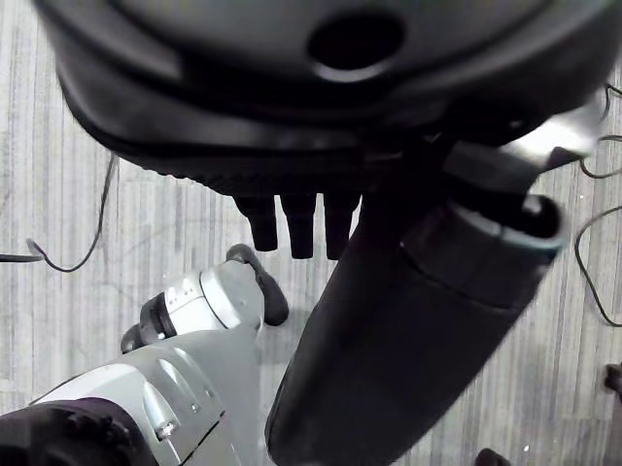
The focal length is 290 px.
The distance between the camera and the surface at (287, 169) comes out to 3 in.
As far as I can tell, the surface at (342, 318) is 3 in from the camera.
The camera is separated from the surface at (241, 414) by 9 in.
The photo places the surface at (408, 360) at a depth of 3 in.
